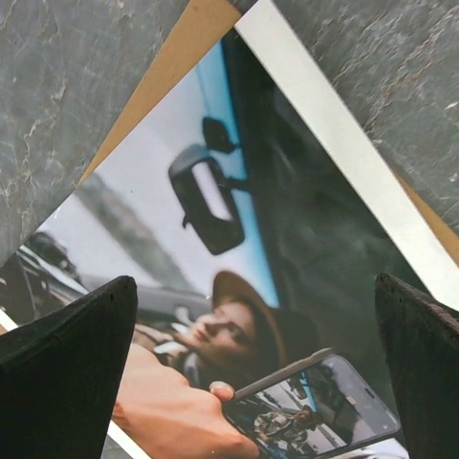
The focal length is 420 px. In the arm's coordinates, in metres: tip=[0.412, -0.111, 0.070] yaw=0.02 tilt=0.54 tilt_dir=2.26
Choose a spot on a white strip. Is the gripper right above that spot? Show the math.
White strip: pixel (265, 31)
Where the gripper would land: (293, 222)
Gap right in the image ~ -0.013 m
Gap up in the image ~ 0.081 m
Image right, in the arm's axes = (cos(yaw), sin(yaw)) = (cos(0.02), sin(0.02)) = (1.000, 0.020)
Image up, in the arm's axes = (-sin(yaw), cos(yaw)) = (-0.020, 1.000)
Move = gap right * image right + gap up * image up = -0.013 * (1.000, 0.020) + 0.081 * (-0.020, 1.000) = (-0.015, 0.081) m
New position = tip + move = (0.412, -0.111) + (-0.015, 0.081) = (0.397, -0.030) m
Length of the move = sqrt((-0.015)**2 + 0.081**2) = 0.082 m
Lined up (within 0.02 m)? 0.082 >= 0.02, so no
